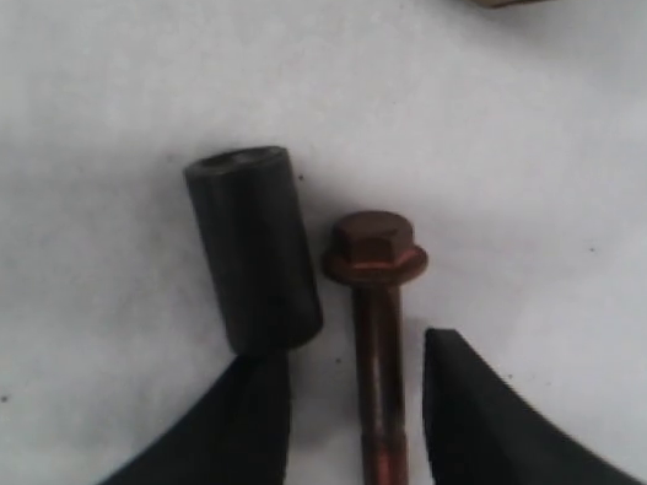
depth of the copper bolt at pixel <377, 349>	12.2 cm
depth of the black sleeve at pixel <255, 248>	10.3 cm
depth of the spot at <1, 392>	10.9 cm
depth of the spot at <333, 178>	12.0 cm
depth of the spot at <389, 232>	11.2 cm
